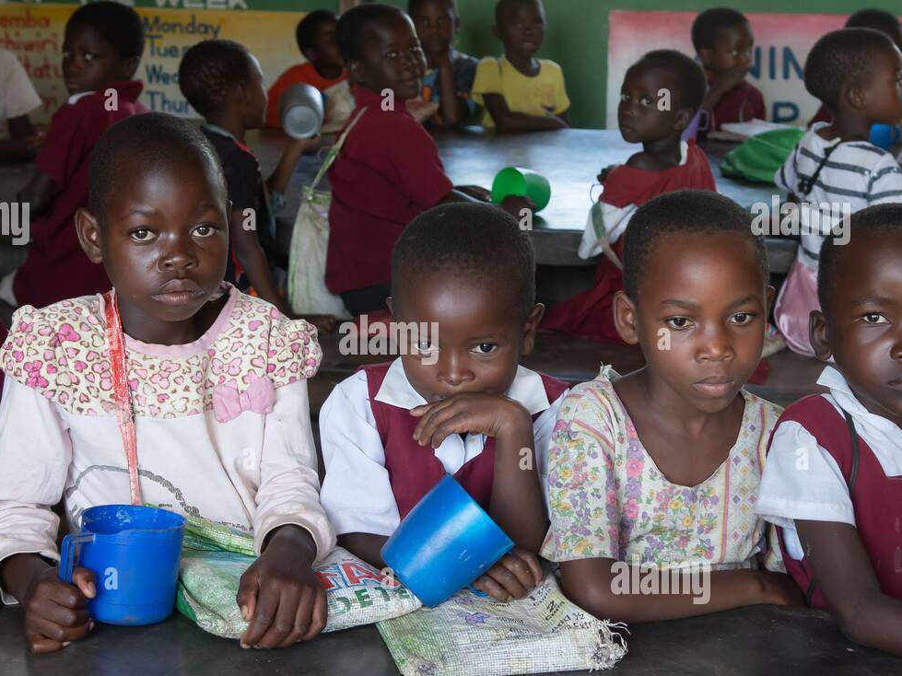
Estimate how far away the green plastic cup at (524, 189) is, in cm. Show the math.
Edge pixels: (491, 183), (550, 195)
Real size ≈ 21.5 cm
Size in pixels = √((550 - 491)² + (195 - 183)²) = 60 px
Focal length ≈ 1190 px
Distance = focal length × real size / size in pixels = 1190 × 21.5 / 60 = 426.4 cm
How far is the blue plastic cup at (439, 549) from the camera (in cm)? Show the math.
Edge pixels: (402, 585), (483, 509)
Real size ≈ 16.2 cm
Size in pixels = √((483 - 402)² + (585 - 509)²) = 111 px
Distance = focal length × real size / size in pixels = 1190 × 16.2 / 111 = 173.7 cm
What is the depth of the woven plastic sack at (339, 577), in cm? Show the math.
Edge pixels: (182, 557), (423, 606)
Real size ≈ 37.4 cm
Size in pixels = √((423 - 182)² + (606 - 557)²) = 246 px
Distance = focal length × real size / size in pixels = 1190 × 37.4 / 246 = 180.9 cm
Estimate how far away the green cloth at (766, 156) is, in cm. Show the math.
Edge pixels: (720, 172), (803, 131)
Real size ≈ 39.2 cm
Size in pixels = √((803 - 720)² + (172 - 131)²) = 93 px
Distance = focal length × real size / size in pixels = 1190 × 39.2 / 93 = 501.6 cm
